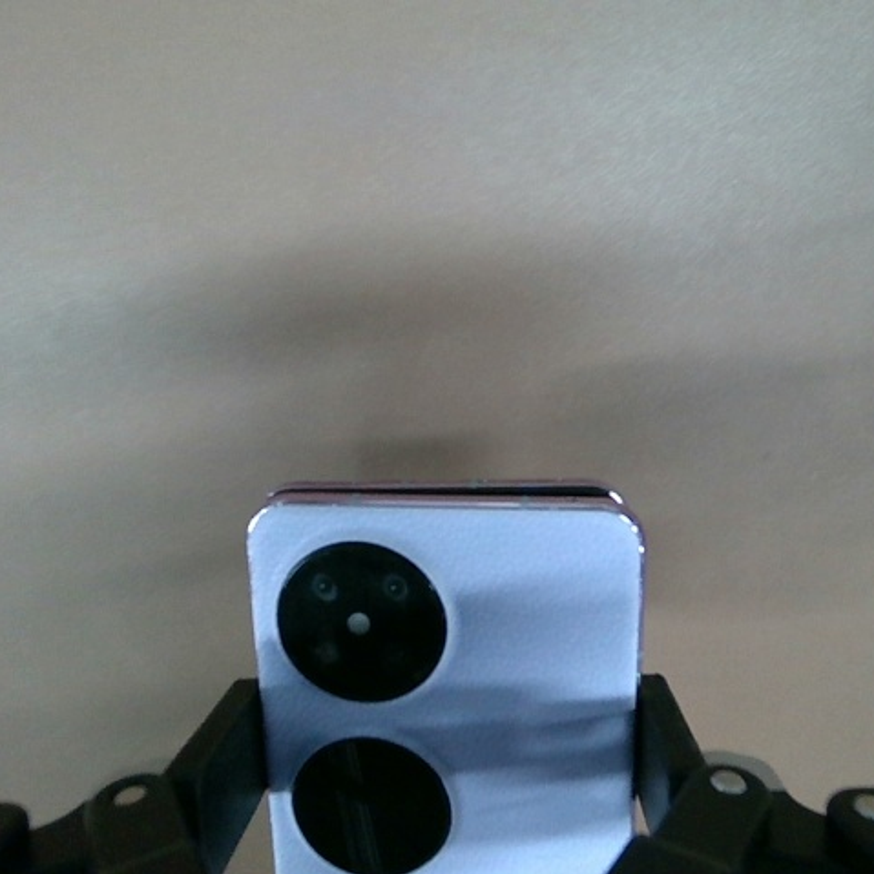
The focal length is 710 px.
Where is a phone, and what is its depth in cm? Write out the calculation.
Location: (446, 628)
Edge pixels: (260, 678), (637, 678)
Apparent span = 637 - 260 = 377 px
Physical span ≈ 7.0 cm
Distance from the camera = focal length · physical span / apparent span = 710 · 7.0 / 377 = 13.2 cm
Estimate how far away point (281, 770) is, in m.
0.14
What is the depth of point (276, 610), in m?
0.13
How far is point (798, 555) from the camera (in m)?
0.23
